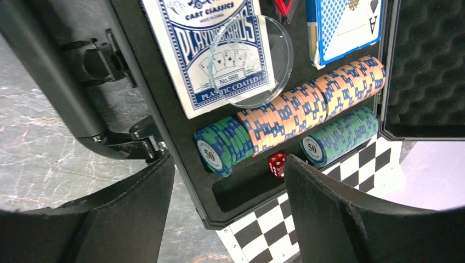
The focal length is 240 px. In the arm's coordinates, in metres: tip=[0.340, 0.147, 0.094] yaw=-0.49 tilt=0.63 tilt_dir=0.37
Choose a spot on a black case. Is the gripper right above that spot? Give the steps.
Black case: pixel (226, 197)
Going straight down, the gripper lands at: (219, 148)
Offset right in the image: about 0.022 m
Offset up in the image: about -0.077 m
Image right, in the arm's axes = (cos(yaw), sin(yaw)) = (cos(-0.49), sin(-0.49)) = (0.882, -0.471)
Image up, in the arm's axes = (-sin(yaw), cos(yaw)) = (0.471, 0.882)
Move = offset right * image right + offset up * image up = 0.022 * (0.882, -0.471) + (-0.077) * (0.471, 0.882) = (-0.017, -0.078) m
New position = tip + move = (0.340, 0.147) + (-0.017, -0.078) = (0.323, 0.069) m
Length of the move = sqrt((-0.017)^2 + (-0.078)^2) = 0.080 m
Lined up (within 0.02 m)? 0.080 >= 0.02, so no
